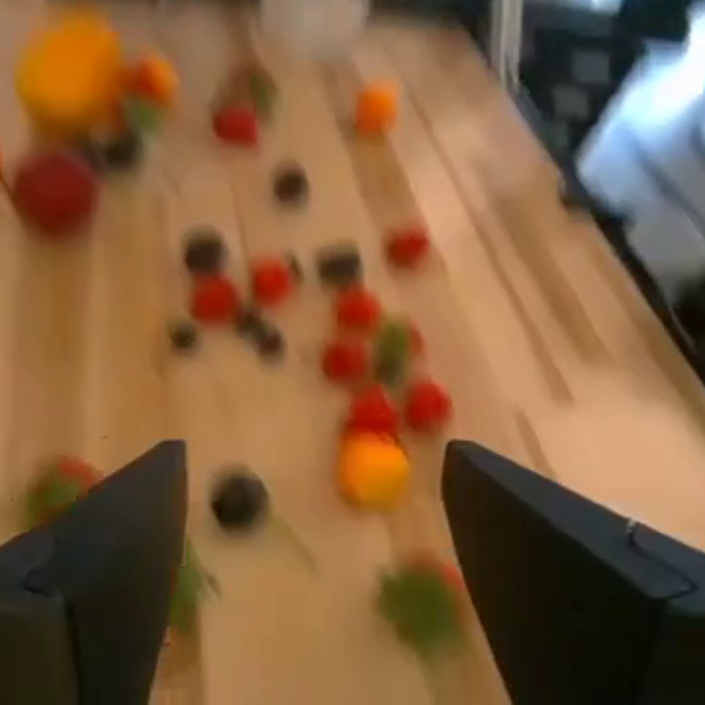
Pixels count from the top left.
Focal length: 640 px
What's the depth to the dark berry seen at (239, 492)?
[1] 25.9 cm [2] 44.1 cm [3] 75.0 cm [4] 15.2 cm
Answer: 1
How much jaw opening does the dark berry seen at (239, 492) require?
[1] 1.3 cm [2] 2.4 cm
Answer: 2
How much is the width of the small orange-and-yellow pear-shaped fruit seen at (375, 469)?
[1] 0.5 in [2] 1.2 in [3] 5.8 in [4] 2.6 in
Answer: 2
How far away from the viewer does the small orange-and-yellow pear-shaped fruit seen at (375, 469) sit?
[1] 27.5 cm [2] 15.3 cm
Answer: 1
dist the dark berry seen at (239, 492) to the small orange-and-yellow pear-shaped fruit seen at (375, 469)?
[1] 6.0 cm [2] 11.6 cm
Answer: 1
